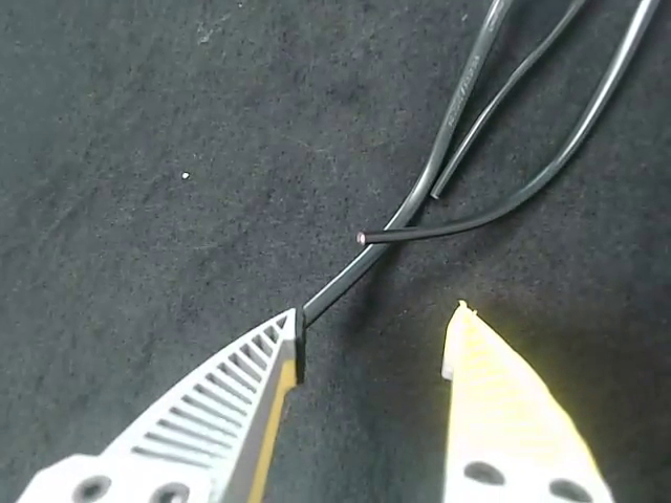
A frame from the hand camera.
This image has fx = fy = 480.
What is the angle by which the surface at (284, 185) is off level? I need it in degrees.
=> 0
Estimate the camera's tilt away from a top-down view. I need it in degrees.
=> 16
